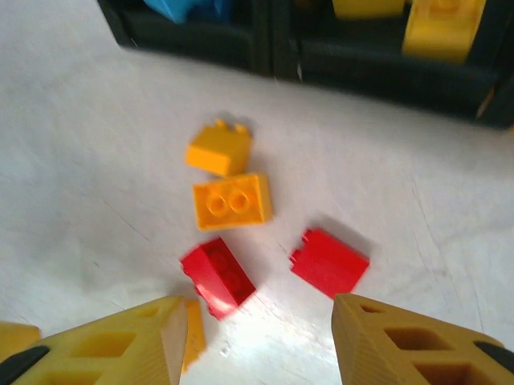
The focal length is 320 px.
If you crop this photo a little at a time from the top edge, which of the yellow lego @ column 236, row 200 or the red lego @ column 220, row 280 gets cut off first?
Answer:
the yellow lego
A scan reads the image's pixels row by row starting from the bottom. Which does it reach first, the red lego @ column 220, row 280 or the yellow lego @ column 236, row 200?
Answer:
the red lego
